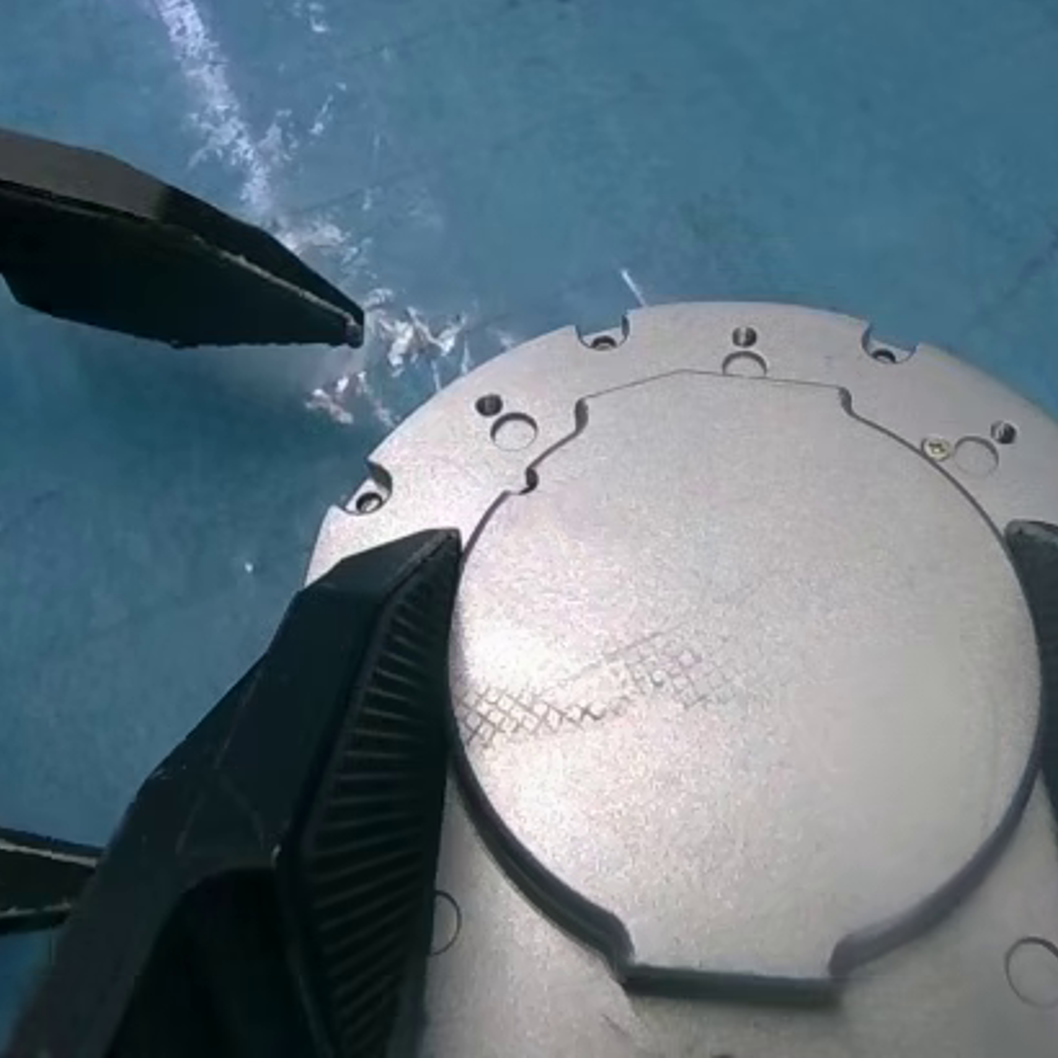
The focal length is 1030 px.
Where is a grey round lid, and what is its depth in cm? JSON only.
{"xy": [747, 646], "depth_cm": 9.6}
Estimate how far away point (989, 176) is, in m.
0.19
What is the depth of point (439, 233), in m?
0.18
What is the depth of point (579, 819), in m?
0.09
